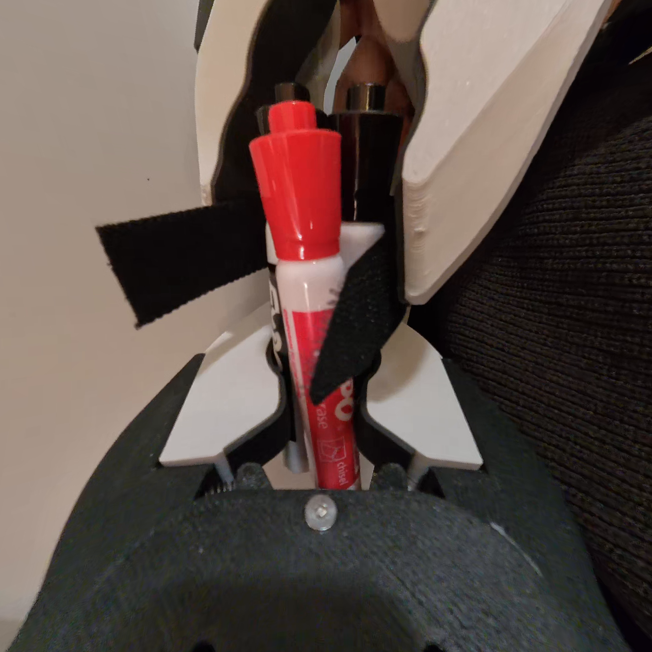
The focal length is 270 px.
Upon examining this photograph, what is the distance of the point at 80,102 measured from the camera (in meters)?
0.13

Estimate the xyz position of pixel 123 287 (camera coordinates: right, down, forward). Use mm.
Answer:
(-38, -7, 51)

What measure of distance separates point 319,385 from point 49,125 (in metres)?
0.18

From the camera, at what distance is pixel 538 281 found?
0.15 m

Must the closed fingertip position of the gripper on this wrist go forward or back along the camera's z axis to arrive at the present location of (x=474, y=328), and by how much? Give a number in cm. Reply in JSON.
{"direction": "forward", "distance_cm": 2.0}

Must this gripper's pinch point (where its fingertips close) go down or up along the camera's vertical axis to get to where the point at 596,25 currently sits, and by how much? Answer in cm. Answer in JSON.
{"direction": "up", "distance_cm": 3.7}

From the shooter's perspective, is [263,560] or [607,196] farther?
[607,196]

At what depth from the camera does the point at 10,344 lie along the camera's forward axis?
14.1 centimetres

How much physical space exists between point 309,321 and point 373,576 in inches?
1.87

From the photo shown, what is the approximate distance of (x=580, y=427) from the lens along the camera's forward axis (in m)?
0.13

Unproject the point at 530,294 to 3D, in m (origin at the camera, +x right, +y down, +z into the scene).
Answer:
(0.113, -0.017, 0.151)

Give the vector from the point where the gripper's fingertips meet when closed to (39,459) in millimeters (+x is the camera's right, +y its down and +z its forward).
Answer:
(-156, 83, 6)

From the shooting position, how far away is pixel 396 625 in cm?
3.8

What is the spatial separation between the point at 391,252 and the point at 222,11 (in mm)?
79

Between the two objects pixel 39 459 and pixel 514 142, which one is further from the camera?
pixel 39 459

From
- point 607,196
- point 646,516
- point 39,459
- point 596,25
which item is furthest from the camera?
point 39,459

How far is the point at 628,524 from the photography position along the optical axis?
0.363 ft

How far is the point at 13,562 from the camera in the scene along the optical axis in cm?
15.5

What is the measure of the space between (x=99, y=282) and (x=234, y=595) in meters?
0.16

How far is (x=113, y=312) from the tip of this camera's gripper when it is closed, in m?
0.11

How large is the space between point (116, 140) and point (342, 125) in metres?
0.14

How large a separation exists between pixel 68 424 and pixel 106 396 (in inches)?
0.98

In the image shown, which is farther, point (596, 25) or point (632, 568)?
point (632, 568)

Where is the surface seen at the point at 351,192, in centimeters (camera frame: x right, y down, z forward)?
(0.6, -3.3, 6.7)

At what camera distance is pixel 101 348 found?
0.15 meters

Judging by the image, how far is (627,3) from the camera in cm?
13.2

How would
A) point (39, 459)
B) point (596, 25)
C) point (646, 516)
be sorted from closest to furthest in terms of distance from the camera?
point (596, 25) < point (646, 516) < point (39, 459)
